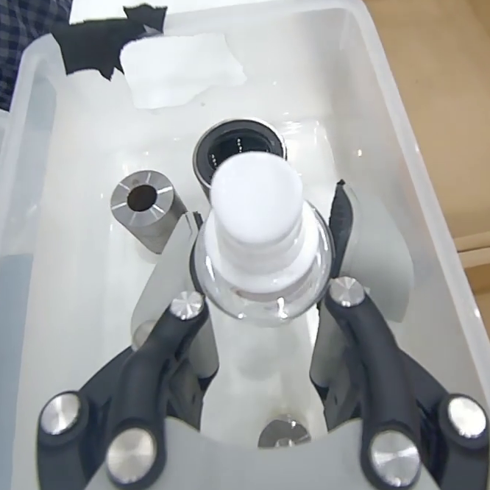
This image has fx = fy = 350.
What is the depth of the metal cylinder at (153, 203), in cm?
19.7
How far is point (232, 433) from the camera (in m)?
0.20
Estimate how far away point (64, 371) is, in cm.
21.5
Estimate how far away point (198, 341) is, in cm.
8.6
